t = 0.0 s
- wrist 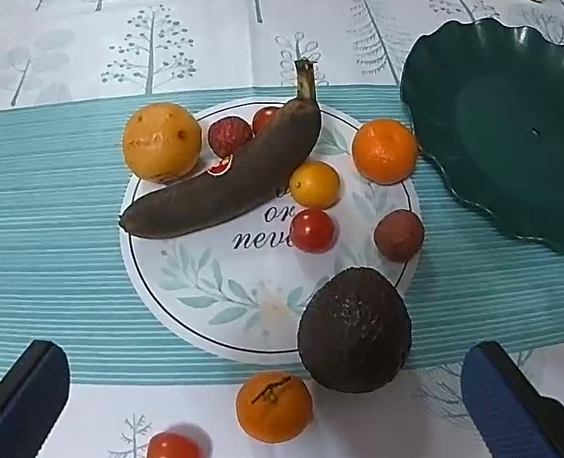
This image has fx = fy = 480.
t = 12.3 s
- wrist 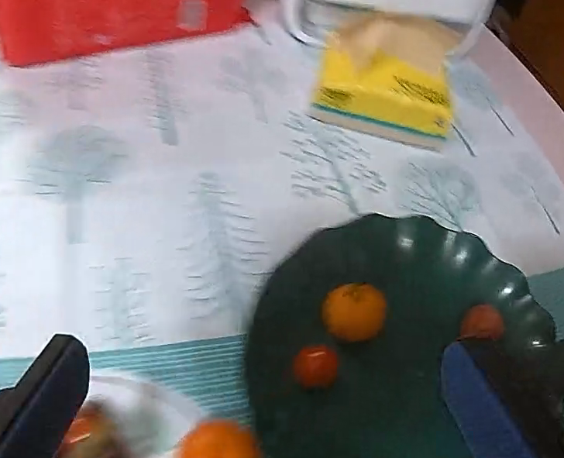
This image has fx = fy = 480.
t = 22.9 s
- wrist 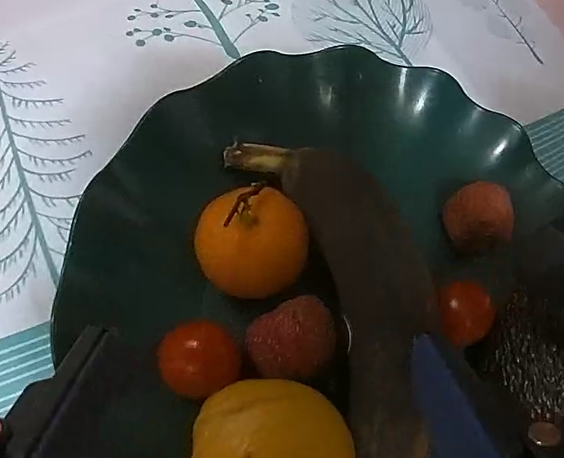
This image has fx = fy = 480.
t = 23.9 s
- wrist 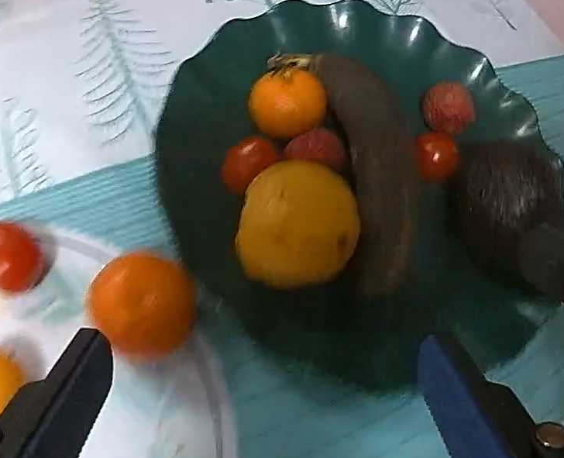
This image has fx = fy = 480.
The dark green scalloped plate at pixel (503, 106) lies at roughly 28.0 centimetres from the camera.
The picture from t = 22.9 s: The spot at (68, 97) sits 19.5 centimetres from the camera.
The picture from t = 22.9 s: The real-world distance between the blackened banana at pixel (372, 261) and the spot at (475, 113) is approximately 10.9 centimetres.
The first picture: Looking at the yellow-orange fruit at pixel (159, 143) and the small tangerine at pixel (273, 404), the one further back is the yellow-orange fruit.
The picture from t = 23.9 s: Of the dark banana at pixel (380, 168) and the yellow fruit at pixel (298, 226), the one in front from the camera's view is the yellow fruit.
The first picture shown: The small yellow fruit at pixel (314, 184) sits 29.3 centimetres from the camera.
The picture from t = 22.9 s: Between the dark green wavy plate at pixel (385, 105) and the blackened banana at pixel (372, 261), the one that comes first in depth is the blackened banana.
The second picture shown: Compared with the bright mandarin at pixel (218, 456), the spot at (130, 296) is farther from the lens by 8.3 centimetres.
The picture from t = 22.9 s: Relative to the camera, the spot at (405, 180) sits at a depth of 20.9 centimetres.
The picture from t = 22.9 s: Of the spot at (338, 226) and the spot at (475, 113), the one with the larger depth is the spot at (475, 113).
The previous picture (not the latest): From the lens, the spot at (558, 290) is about 11.9 centimetres away.
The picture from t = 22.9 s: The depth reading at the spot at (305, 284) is 17.5 centimetres.
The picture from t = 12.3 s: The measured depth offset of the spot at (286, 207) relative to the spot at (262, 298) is 8.0 centimetres.
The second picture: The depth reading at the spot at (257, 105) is 44.9 centimetres.
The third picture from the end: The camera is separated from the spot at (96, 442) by 20.1 centimetres.
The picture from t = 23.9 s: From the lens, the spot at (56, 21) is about 27.5 centimetres away.
